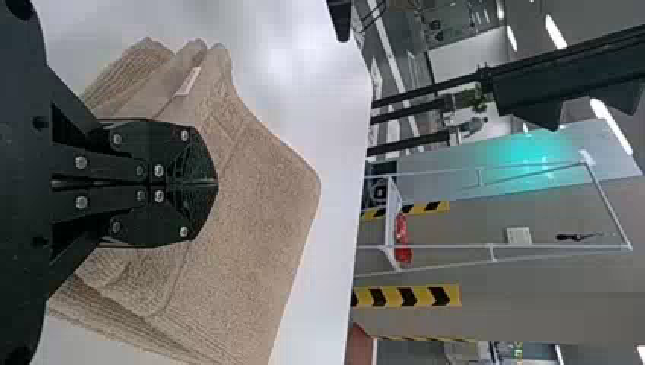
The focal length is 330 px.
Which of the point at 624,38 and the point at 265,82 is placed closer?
the point at 265,82

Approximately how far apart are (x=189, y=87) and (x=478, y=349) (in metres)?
7.66

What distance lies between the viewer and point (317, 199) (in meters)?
0.31

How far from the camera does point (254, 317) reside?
0.763 ft

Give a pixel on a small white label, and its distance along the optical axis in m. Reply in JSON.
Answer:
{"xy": [187, 82], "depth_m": 0.217}

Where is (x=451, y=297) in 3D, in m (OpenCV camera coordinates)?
(0.715, 0.674, 1.904)

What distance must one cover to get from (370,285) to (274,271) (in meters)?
2.00

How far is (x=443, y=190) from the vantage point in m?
2.38

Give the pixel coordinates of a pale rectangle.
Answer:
(519, 236)

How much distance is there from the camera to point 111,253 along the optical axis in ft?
0.55

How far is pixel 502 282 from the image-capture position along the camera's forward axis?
182.0 centimetres

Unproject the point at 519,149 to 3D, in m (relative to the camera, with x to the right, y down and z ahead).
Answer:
(1.368, -0.223, 2.339)

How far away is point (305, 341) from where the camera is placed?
356 millimetres

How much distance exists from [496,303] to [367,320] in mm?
893

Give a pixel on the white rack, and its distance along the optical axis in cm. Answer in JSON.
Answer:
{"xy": [490, 247], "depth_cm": 165.8}

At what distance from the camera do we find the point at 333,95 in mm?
572

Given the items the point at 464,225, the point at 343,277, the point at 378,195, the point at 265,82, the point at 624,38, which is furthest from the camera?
the point at 378,195

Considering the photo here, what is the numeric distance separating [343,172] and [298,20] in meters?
0.25

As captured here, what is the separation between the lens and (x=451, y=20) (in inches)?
240.07

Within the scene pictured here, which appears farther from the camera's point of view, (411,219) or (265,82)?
(411,219)
